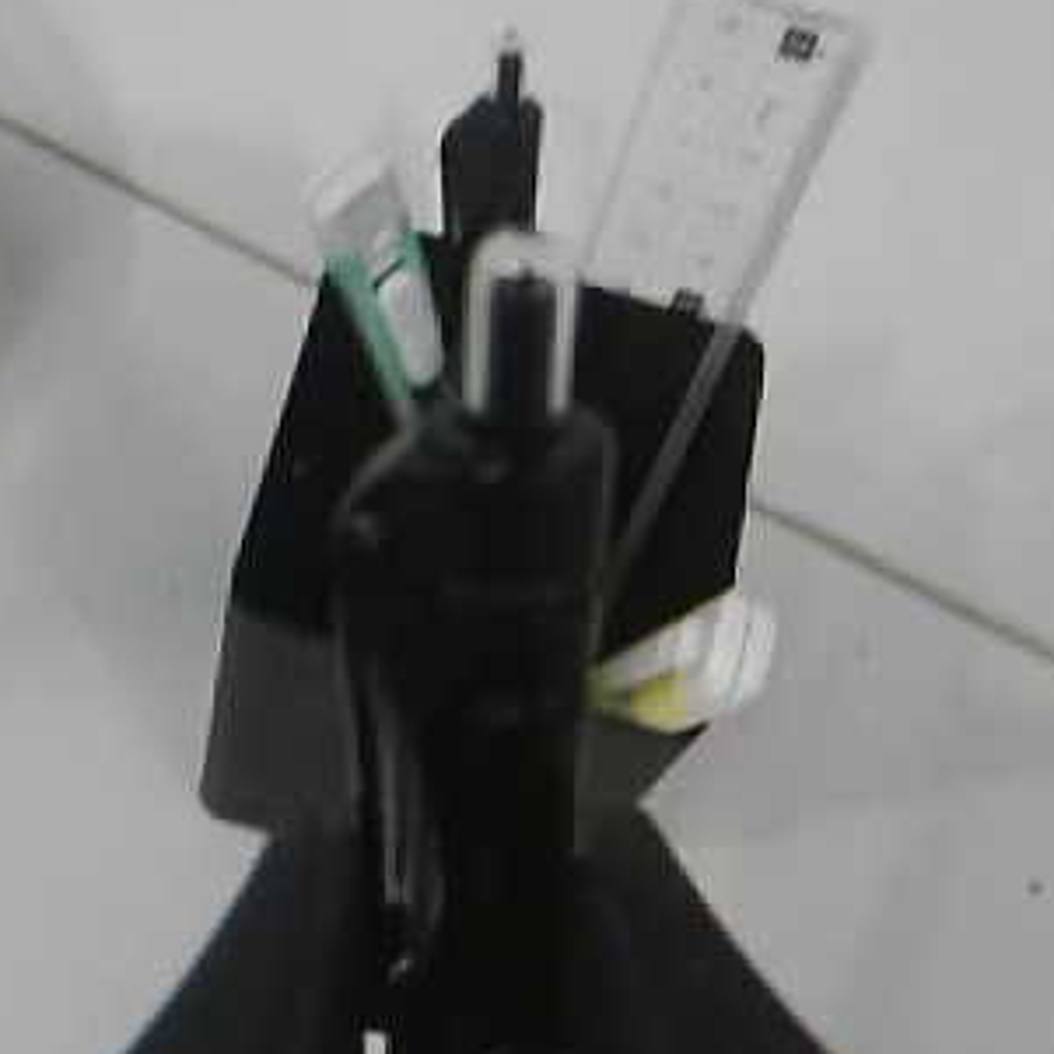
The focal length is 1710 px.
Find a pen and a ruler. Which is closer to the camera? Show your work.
Pen: at (470, 740), depth: about 10.3 cm
Ruler: at (716, 183), depth: about 27.0 cm
Comparison: 10.3 < 27.0
Answer: pen
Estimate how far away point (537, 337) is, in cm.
9.7
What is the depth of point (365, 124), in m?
0.42
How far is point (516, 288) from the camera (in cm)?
9.6
